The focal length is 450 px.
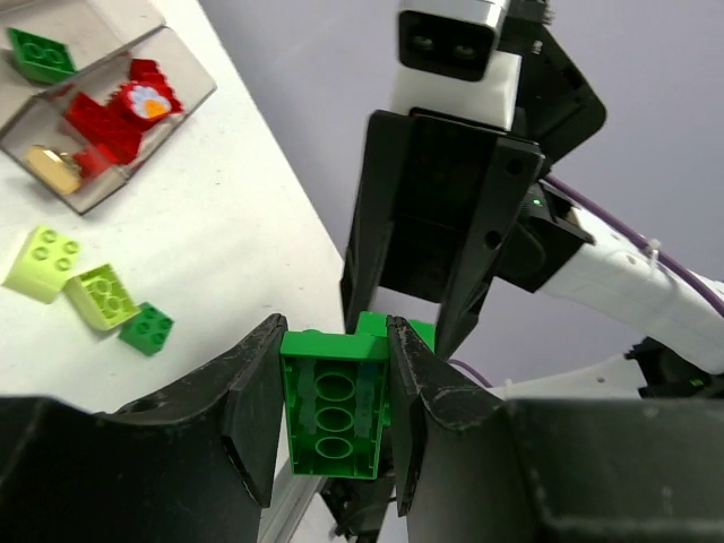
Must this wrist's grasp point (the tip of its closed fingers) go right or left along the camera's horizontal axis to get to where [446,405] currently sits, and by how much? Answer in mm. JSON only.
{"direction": "right", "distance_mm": 21}

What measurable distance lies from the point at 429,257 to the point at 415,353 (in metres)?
0.143

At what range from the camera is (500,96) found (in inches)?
7.90

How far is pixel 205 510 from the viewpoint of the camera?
2.71 inches

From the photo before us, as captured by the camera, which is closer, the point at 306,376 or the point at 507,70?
the point at 306,376

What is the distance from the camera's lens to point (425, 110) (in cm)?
21.2

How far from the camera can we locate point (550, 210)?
1.010ft

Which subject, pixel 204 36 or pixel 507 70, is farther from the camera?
pixel 204 36

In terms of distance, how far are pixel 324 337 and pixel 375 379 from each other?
0.021 metres

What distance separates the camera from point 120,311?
35.6 centimetres

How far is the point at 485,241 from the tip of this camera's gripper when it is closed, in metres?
0.092

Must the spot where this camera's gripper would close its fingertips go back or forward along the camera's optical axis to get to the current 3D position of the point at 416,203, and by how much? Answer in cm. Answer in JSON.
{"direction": "forward", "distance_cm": 7.8}

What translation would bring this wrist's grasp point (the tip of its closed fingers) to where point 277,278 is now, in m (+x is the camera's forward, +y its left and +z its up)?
(0.425, 0.093, 0.013)

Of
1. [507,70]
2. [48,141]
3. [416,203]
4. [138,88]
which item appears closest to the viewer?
[507,70]

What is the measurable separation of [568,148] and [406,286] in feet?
0.443

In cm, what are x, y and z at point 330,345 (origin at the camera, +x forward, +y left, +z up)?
(12.6, 0.6, -2.0)

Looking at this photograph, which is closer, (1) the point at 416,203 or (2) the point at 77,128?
(1) the point at 416,203

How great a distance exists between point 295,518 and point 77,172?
0.376m

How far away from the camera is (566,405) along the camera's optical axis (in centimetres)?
3.3

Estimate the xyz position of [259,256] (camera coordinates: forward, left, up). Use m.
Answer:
(0.559, 0.118, 0.025)

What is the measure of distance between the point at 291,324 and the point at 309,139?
34.4 cm

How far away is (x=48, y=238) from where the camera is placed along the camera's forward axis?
0.321m

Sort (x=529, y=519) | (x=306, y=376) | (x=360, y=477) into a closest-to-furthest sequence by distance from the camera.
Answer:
(x=529, y=519), (x=306, y=376), (x=360, y=477)

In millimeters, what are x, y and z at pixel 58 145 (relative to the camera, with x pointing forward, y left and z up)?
(376, 253, 112)

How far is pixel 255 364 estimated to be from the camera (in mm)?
98

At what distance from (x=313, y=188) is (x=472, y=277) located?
0.608 meters

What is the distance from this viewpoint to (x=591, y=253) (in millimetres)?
305
